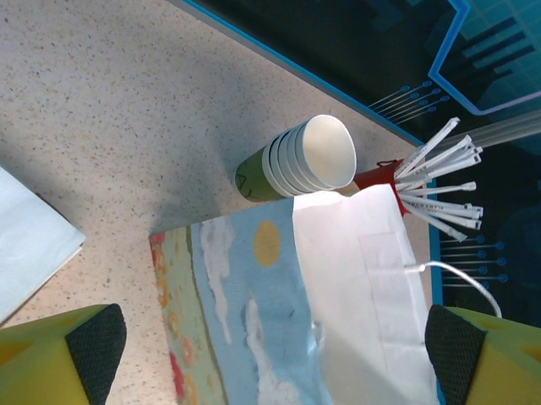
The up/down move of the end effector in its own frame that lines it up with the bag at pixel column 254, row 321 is 103 millimeters down.
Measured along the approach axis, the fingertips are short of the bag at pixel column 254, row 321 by 96 millimeters.
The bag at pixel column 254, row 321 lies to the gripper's left.
